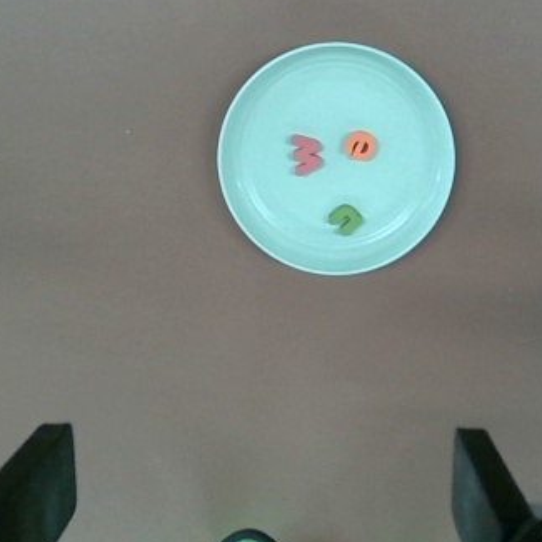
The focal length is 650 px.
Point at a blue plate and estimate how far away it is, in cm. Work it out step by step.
Location: (326, 92)
Endpoints: (217, 159), (454, 159)
Size in the image = 454 - 217 = 237 px
Real size: about 19.8 cm
Distance from the camera = focal length * real size / size in the image = 650 * 19.8 / 237 = 54.3 cm
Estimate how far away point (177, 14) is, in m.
0.540
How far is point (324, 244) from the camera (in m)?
0.577
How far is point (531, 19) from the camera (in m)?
0.523
